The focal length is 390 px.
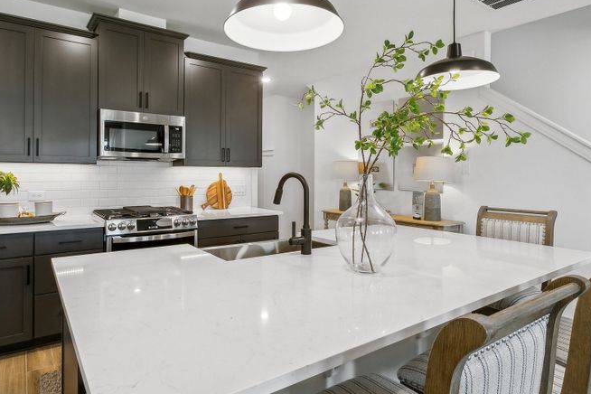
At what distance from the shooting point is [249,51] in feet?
14.5

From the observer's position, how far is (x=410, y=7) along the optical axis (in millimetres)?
3257

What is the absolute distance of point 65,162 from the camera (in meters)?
2.99

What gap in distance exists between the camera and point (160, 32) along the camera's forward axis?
3.32 metres

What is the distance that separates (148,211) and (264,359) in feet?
8.93

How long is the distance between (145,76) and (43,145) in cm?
99

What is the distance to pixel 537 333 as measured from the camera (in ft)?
2.65

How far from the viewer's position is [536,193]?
3.75 metres

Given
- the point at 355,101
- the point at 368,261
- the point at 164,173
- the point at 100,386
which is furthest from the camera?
the point at 355,101

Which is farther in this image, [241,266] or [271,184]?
[271,184]

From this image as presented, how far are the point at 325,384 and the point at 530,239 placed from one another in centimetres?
169

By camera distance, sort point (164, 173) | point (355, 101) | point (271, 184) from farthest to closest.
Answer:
1. point (271, 184)
2. point (355, 101)
3. point (164, 173)

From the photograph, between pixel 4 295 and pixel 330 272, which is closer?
pixel 330 272

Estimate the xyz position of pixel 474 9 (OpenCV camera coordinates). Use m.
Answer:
(1.52, -1.60, 3.29)

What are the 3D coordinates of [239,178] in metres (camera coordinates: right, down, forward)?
(-0.63, -0.21, 4.32)

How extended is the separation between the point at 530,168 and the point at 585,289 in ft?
11.2

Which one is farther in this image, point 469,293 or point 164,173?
point 164,173

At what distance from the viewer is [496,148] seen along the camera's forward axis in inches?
156

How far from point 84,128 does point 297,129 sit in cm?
449

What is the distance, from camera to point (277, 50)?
1622 millimetres

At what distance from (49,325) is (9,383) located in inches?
18.5

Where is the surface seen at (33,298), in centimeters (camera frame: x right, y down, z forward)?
(-181, 70, 263)

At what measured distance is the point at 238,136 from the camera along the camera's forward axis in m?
4.02
